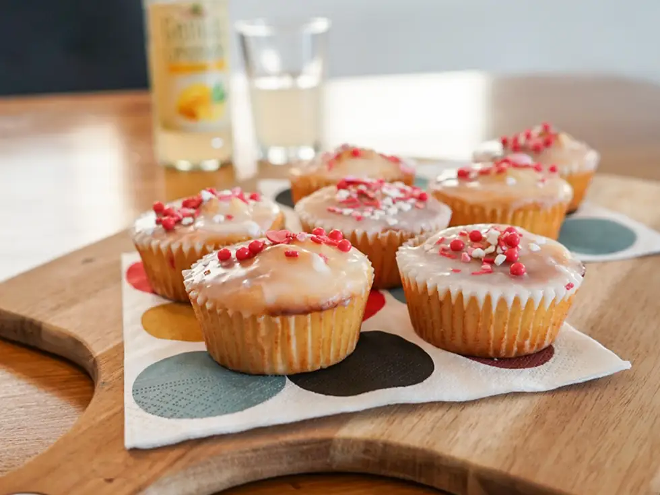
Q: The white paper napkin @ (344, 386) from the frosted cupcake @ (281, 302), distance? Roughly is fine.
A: Best guess: 0.04 m.
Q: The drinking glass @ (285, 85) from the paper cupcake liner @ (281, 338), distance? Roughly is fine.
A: Best guess: 0.31 m.
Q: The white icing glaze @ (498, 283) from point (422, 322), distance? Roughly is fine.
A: Best guess: 0.03 m.
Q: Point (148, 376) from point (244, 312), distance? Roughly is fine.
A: Best guess: 0.04 m.
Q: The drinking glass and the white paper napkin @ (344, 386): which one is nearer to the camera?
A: Should be the white paper napkin.
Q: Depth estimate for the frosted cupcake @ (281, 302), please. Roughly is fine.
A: 0.45 m.
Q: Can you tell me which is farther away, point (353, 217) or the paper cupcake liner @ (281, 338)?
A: Point (353, 217) is the farther one.
